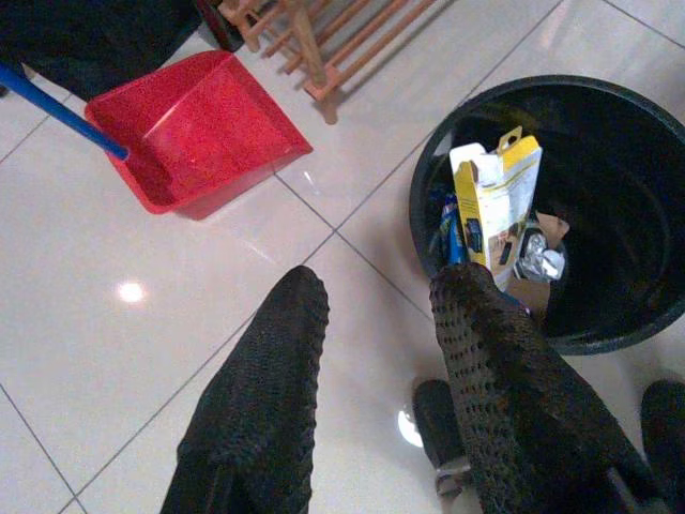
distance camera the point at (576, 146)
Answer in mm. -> 466 mm
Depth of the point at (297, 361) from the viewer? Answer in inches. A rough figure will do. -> 3 in
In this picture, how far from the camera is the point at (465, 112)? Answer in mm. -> 421 mm
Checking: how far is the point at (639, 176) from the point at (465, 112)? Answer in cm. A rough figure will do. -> 19 cm
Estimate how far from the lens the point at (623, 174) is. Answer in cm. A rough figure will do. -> 45 cm
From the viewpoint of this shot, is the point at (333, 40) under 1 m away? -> Yes
